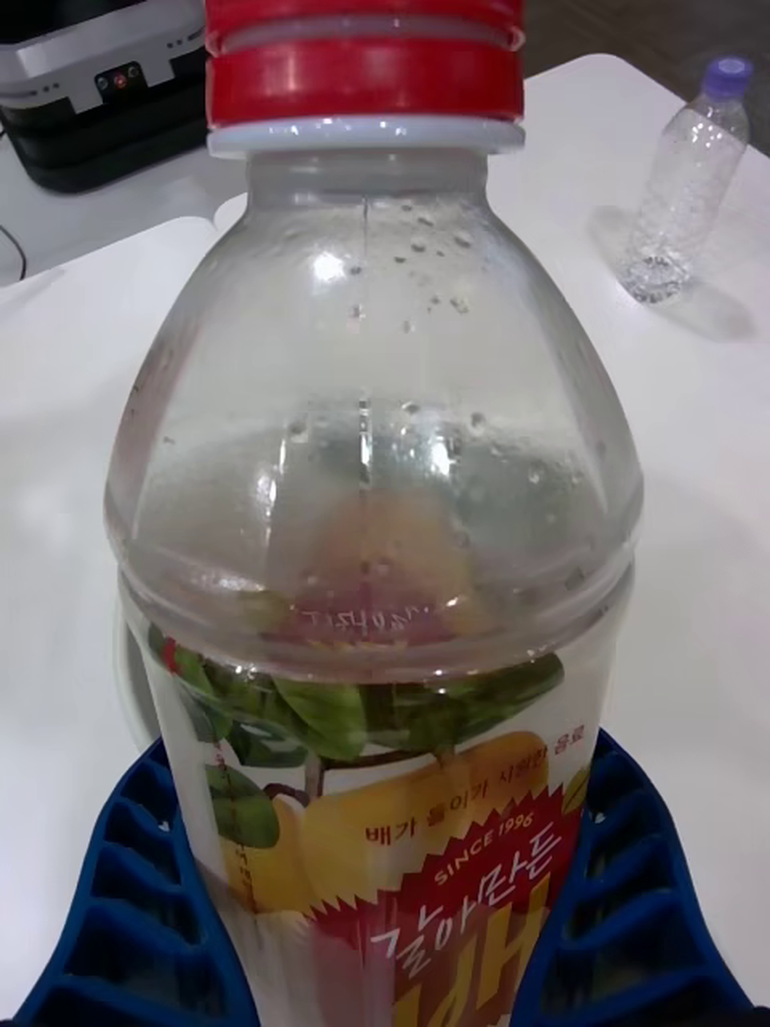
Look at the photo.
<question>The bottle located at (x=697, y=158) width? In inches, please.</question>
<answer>roughly 2.6 in</answer>
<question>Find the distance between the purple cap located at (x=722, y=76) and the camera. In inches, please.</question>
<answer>roughly 18.7 in</answer>
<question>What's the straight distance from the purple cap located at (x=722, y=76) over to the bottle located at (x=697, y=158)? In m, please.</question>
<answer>roughly 0.056 m</answer>
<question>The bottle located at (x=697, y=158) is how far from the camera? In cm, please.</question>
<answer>roughly 51.5 cm</answer>
